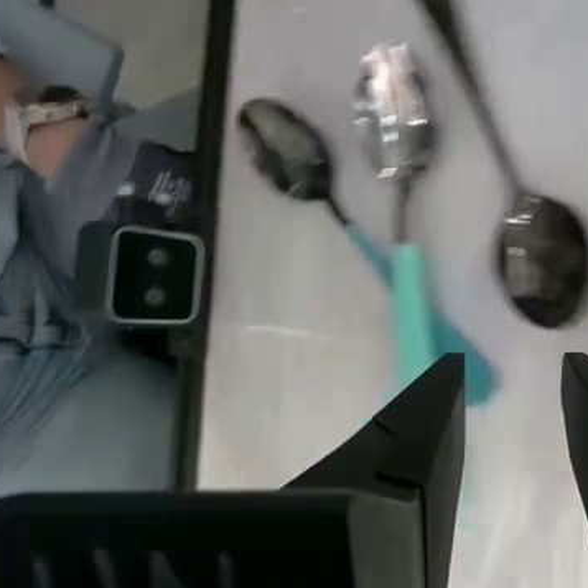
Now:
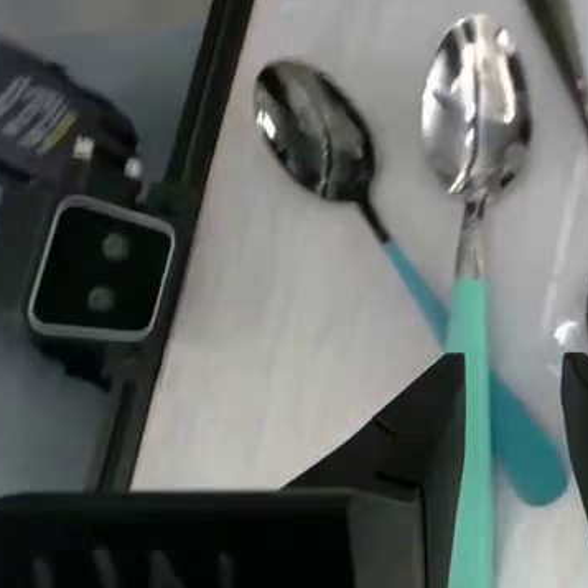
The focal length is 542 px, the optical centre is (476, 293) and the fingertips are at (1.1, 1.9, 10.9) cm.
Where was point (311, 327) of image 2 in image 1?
[303, 298]
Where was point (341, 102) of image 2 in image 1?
[299, 124]
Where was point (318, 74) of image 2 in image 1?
[279, 106]
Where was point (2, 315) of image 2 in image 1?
[92, 313]
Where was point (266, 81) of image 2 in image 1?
[243, 120]
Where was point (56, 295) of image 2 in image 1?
[125, 297]
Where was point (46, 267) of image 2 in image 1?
[116, 278]
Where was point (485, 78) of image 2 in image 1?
[397, 93]
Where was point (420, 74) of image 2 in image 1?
[350, 98]
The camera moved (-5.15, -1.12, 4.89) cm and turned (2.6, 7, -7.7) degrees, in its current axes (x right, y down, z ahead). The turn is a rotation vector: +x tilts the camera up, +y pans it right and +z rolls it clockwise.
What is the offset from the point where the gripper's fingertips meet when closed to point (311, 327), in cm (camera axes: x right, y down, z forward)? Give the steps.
In image 1: (303, 298)
Lens distortion: small
With the camera's turn undone = (303, 298) rotated by (-2.6, -7, 7.7) degrees = (226, 294)
Shift in x = 226 - 311 = -85 px
Pixels from centre = 226 - 476 = -250 px
Depth = (focal length · move right - pixels from centre · move ahead) / shift = (542 · (-5.15) - (-250) · 4.89) / (-85) = (-2791.3 - (-1222.5)) / (-85) = -1568.8 / (-85) = 18.5 cm
Right of the camera = (x - centre x) · depth / focal length = (311 - 476) · 18.5 / 542 = -5.6 cm
Down from the camera = (y - centre y) · depth / focal length = (327 - 293) · 18.5 / 542 = 1.2 cm
From the fingertips = (right, down, depth) - fingertips = (-5.6, 1.2, 18.5) - (1.1, 1.9, 10.9) = (-6.7, -0.7, 7.6) cm
Between the fingers? no
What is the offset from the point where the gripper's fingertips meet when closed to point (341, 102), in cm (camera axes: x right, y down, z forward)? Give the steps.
In image 1: (299, 124)
Lens distortion: small
With the camera's turn undone = (299, 124) rotated by (-2.6, -7, 7.7) degrees = (250, 116)
Shift in x = 250 - 341 = -91 px
Pixels from centre = 250 - 476 = -226 px
Depth = (focal length · move right - pixels from centre · move ahead) / shift = (542 · (-5.15) - (-226) · 4.89) / (-91) = (-2791.3 - (-1105.14)) / (-91) = -1686.16 / (-91) = 18.5 cm
Right of the camera = (x - centre x) · depth / focal length = (341 - 476) · 18.5 / 542 = -4.6 cm
Down from the camera = (y - centre y) · depth / focal length = (102 - 293) · 18.5 / 542 = -6.5 cm
From the fingertips = (right, down, depth) - fingertips = (-4.6, -6.5, 18.5) - (1.1, 1.9, 10.9) = (-5.7, -8.4, 7.6) cm
Between the fingers? no
